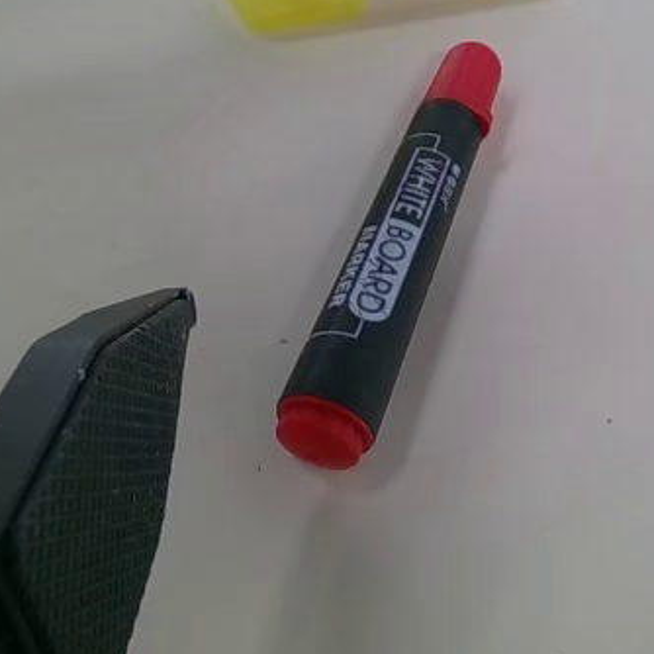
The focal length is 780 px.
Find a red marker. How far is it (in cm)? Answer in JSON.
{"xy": [343, 378], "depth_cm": 12.5}
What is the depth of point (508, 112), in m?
0.21
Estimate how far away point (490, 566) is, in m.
0.13
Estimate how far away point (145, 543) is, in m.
0.08
